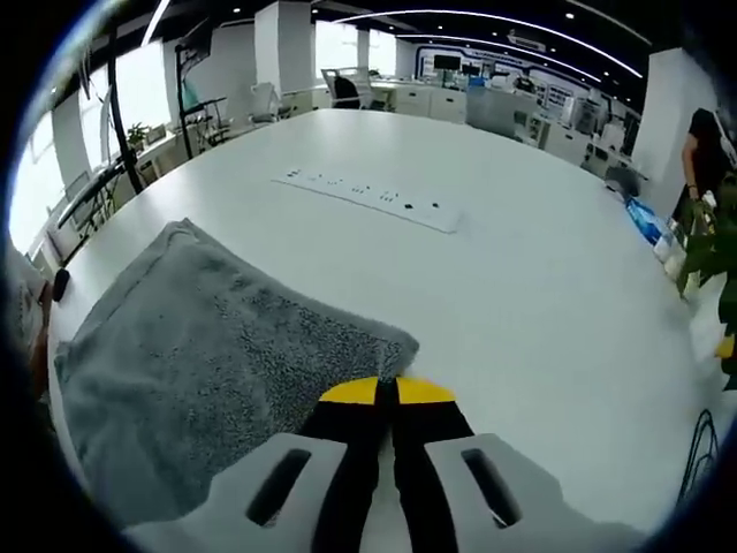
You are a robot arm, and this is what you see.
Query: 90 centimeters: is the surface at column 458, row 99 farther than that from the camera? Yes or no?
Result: yes
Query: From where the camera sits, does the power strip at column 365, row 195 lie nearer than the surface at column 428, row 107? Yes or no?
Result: yes
